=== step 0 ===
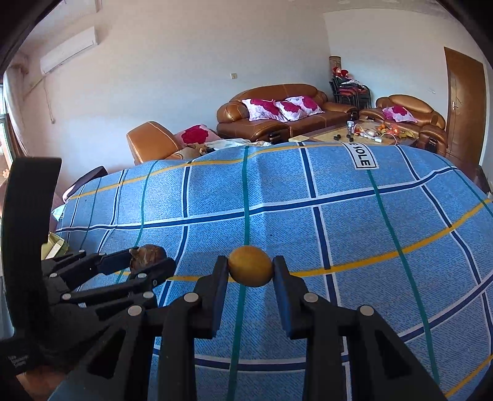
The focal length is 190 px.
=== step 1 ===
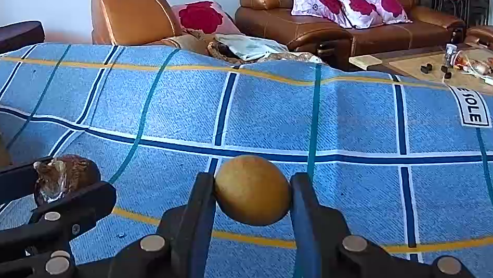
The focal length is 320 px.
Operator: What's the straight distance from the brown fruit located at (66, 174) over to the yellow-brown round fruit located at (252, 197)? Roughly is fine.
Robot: about 0.10 m
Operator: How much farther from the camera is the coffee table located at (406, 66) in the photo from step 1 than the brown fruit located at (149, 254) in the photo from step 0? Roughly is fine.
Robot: 1.27 m
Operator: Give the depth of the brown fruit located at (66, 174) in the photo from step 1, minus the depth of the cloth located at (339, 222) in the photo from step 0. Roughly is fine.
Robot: -0.04 m
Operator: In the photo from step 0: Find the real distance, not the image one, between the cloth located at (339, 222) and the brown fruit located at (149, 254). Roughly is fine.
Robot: about 0.19 m
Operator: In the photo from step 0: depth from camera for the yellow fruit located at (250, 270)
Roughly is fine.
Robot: about 0.11 m
